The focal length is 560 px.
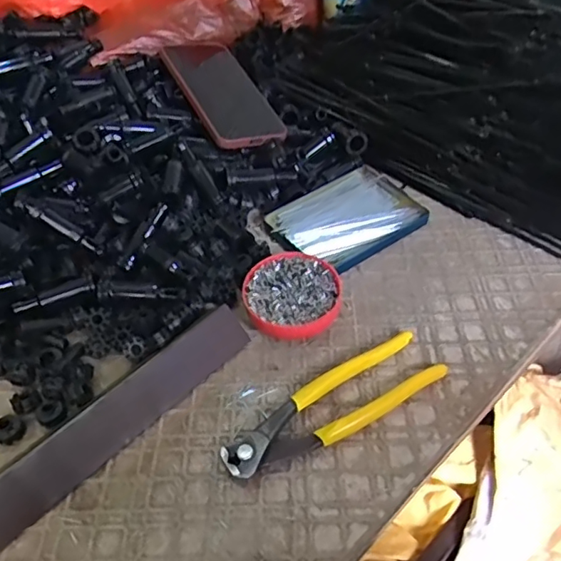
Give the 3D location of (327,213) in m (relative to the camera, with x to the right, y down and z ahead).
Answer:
(0.045, -0.064, 0.541)

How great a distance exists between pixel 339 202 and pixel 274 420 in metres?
0.253

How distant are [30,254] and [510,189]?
17.47 inches

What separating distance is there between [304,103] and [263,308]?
294mm

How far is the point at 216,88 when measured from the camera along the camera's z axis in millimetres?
676

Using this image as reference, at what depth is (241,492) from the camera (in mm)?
351

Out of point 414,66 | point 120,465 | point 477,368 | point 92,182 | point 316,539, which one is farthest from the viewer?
point 414,66

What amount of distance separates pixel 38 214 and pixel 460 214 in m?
0.380

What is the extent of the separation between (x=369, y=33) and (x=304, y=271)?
1.187ft

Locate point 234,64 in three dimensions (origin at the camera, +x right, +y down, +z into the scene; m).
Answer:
(-0.052, -0.246, 0.649)

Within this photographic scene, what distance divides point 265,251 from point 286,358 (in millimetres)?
113

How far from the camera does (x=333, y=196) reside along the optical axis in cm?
55.4

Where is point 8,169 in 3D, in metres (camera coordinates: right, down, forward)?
(-0.246, -0.101, 0.519)

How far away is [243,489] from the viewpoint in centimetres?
35.2

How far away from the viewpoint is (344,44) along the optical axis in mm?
672

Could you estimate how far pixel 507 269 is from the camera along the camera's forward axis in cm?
47.6

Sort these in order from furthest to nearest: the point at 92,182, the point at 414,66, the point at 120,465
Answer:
1. the point at 414,66
2. the point at 92,182
3. the point at 120,465

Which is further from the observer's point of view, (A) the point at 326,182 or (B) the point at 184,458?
(A) the point at 326,182

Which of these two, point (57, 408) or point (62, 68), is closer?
point (57, 408)

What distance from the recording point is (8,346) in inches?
17.41

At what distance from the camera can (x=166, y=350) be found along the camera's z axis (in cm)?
41.2

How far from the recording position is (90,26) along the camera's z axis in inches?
25.77

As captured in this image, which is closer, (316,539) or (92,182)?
(316,539)
